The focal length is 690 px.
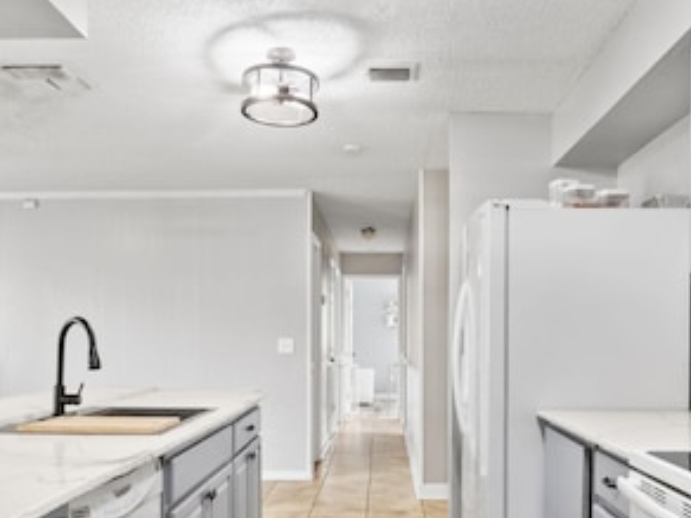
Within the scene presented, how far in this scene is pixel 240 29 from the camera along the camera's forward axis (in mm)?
2867

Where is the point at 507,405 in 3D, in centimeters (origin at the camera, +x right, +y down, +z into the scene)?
(65, 59, 268)

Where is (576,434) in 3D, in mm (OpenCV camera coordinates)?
(750, 570, 2167)

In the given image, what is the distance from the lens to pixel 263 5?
2.66 m

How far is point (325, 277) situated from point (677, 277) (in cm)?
507

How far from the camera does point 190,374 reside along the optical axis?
589cm

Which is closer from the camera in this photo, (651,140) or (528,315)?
(528,315)

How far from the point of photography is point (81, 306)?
6.06m

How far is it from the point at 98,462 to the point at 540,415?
1.66 m

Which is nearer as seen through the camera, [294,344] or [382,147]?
[382,147]

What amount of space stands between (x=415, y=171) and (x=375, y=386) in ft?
27.7

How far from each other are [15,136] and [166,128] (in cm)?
98

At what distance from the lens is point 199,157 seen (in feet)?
16.1

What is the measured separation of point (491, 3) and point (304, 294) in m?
3.54

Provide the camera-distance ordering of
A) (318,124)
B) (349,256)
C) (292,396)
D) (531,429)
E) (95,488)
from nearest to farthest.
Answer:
(95,488) < (531,429) < (318,124) < (292,396) < (349,256)

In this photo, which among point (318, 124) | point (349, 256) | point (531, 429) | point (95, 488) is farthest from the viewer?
point (349, 256)

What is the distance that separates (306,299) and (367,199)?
111cm

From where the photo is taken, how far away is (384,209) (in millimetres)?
6728

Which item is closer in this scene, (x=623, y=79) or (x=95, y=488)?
(x=95, y=488)

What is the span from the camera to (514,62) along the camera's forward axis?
3.12 m

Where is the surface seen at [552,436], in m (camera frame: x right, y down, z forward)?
(0.77, 0.66, 2.47)

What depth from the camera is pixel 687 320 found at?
105 inches

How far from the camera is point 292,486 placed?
530 centimetres
